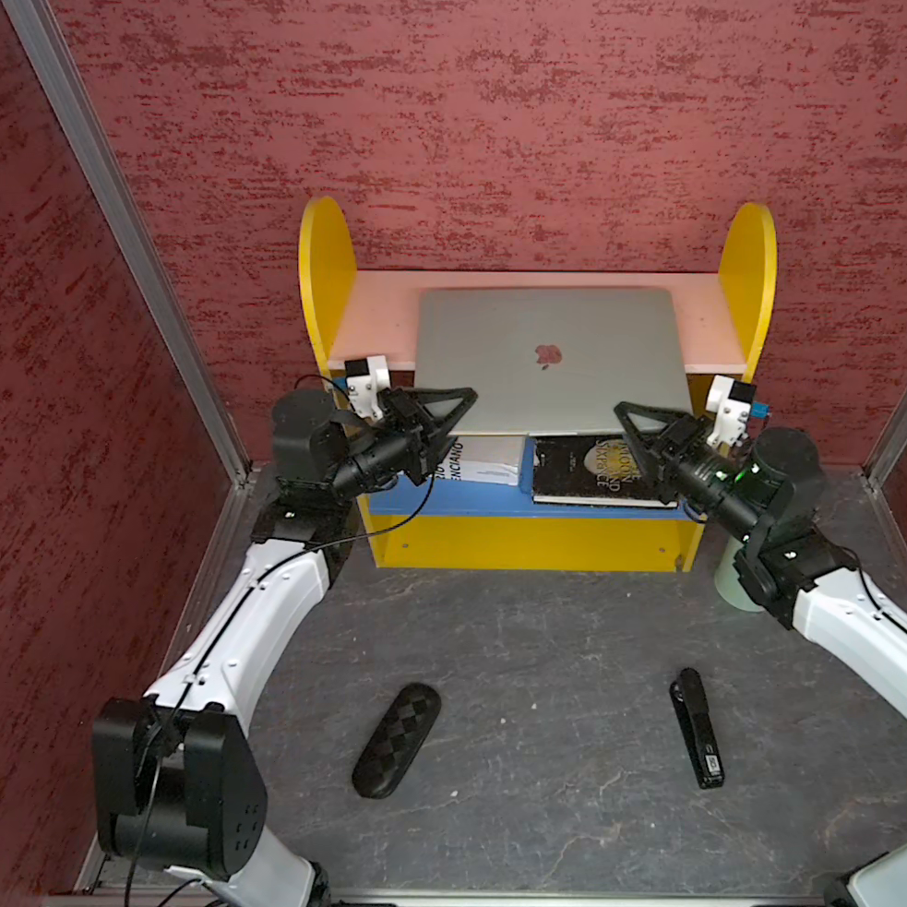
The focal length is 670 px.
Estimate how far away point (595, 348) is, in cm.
78.4
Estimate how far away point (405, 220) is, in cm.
90.7
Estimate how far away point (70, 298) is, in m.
0.82
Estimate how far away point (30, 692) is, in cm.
75.6
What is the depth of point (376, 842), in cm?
82.6
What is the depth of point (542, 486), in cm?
98.3
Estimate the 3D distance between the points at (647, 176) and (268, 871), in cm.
89.0
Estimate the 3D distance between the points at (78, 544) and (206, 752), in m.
0.55
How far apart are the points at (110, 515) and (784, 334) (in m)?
1.02
